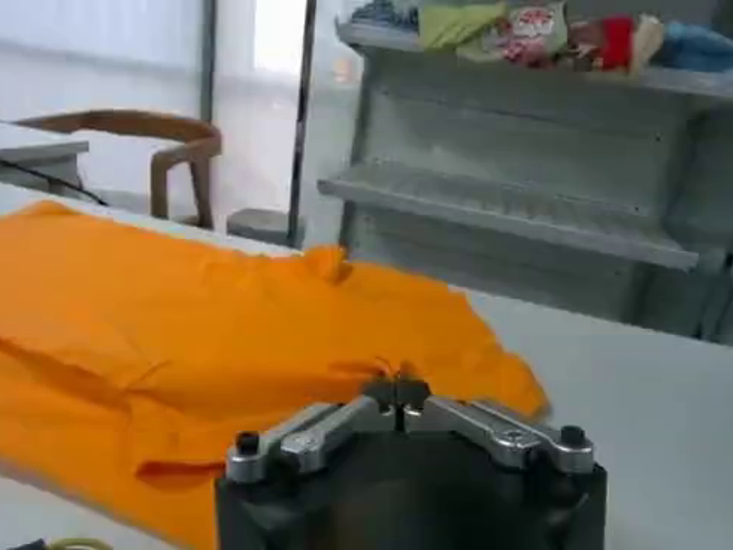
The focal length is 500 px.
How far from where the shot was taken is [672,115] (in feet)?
4.26

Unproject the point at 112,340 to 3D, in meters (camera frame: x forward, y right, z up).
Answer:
(0.341, -0.174, -0.044)

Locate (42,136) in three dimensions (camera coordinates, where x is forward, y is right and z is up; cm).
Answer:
(97.7, -62.9, 26.8)

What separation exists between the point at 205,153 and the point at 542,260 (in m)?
1.10

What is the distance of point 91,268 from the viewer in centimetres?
44.8

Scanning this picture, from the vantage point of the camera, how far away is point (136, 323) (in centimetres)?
36.7

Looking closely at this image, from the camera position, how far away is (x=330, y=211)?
1.44 meters

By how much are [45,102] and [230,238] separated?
2.12 m

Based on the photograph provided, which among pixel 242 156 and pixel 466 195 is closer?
pixel 466 195

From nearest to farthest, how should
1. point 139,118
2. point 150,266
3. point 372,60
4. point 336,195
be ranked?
point 150,266 → point 336,195 → point 372,60 → point 139,118

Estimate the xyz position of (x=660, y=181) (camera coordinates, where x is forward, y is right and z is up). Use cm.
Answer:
(135.2, 82.3, 26.1)

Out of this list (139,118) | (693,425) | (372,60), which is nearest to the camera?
(693,425)

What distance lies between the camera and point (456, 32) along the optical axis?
1055 mm

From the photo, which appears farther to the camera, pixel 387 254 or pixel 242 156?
pixel 242 156

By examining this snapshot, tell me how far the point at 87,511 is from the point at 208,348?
0.14 metres

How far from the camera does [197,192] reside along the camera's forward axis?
162.4cm

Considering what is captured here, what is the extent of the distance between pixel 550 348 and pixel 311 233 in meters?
0.98

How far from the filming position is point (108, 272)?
44.2 centimetres

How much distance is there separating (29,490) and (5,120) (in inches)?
102.92

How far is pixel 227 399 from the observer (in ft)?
0.99

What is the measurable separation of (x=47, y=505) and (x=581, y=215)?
4.217ft

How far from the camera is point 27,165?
2.976ft

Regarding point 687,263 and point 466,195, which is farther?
point 466,195
